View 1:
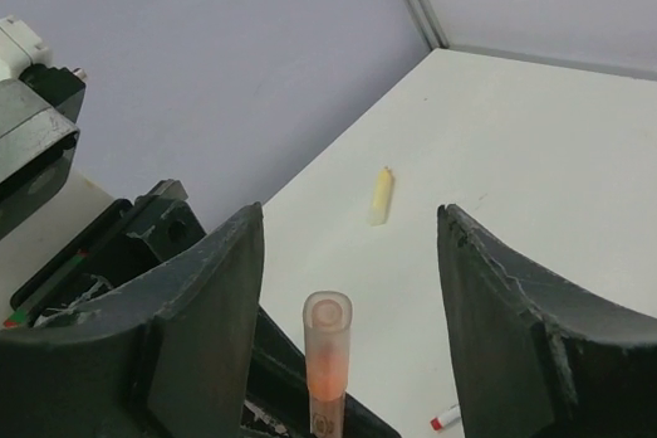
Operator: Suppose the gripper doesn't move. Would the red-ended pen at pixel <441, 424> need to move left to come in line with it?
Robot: yes
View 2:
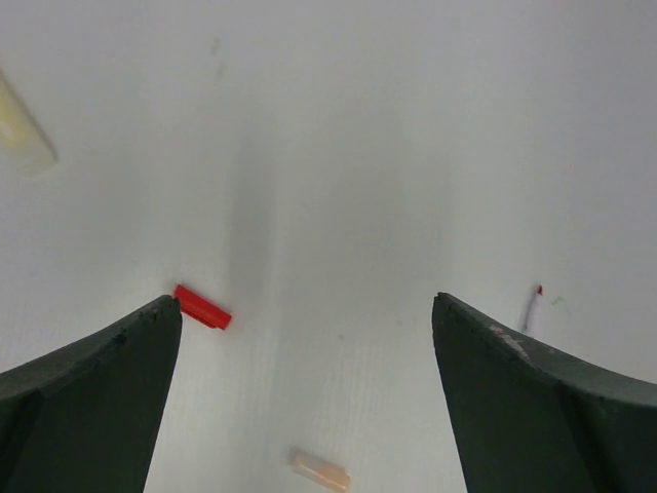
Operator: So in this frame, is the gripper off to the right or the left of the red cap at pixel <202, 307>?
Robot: right
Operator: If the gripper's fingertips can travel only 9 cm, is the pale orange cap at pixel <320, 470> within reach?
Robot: no
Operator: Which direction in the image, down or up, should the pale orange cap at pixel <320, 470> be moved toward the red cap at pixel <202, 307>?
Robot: up
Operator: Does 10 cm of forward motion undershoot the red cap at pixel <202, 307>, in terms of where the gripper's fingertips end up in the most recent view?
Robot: no
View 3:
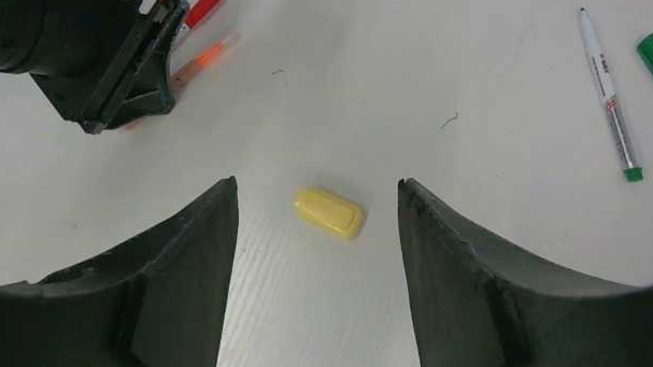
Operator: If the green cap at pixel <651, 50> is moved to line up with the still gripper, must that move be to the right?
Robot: no
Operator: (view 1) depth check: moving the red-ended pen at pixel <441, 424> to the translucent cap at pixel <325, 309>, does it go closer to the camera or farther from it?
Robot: closer
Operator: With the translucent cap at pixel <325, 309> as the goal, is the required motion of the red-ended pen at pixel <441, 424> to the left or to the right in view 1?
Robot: left
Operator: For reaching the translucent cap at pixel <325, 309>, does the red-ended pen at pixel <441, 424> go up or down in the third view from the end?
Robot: up
